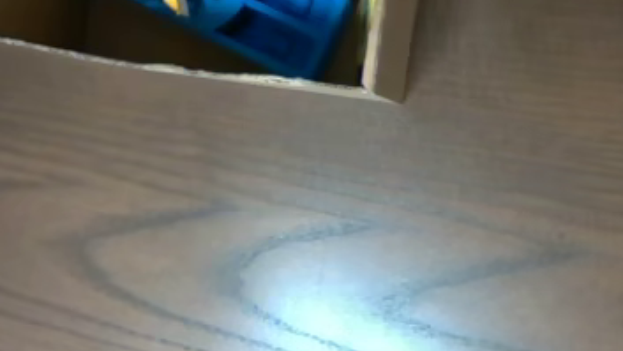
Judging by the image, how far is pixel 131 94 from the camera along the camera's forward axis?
0.350 meters

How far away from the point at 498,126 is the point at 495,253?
69 mm

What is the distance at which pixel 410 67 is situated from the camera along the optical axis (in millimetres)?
306

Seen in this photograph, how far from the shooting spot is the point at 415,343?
0.317m

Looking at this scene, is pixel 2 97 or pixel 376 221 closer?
pixel 376 221

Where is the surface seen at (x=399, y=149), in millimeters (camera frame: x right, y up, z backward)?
(49, 14, -311)

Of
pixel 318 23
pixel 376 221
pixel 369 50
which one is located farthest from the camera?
pixel 376 221

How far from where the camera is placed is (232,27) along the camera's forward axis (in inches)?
12.05

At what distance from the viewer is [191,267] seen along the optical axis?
0.349 metres

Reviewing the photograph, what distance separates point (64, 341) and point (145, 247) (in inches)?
3.22

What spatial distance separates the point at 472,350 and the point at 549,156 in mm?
116

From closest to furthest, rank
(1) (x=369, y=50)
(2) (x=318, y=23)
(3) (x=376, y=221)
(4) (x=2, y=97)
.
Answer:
1. (1) (x=369, y=50)
2. (2) (x=318, y=23)
3. (3) (x=376, y=221)
4. (4) (x=2, y=97)

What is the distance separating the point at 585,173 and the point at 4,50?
0.340 meters

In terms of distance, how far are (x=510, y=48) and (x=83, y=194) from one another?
26.0 cm

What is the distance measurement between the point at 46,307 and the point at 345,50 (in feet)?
0.788

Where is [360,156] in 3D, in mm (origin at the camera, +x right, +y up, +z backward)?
(28, 11, -317)

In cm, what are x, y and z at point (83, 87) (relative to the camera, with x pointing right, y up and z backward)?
(-12.9, 5.1, -35.7)

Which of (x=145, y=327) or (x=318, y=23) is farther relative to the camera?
(x=145, y=327)

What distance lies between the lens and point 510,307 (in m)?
0.301

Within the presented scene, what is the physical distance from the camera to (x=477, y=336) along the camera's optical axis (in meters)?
0.307

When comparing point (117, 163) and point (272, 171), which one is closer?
point (272, 171)

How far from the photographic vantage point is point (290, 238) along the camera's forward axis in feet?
1.087

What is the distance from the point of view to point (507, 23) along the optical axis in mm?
291
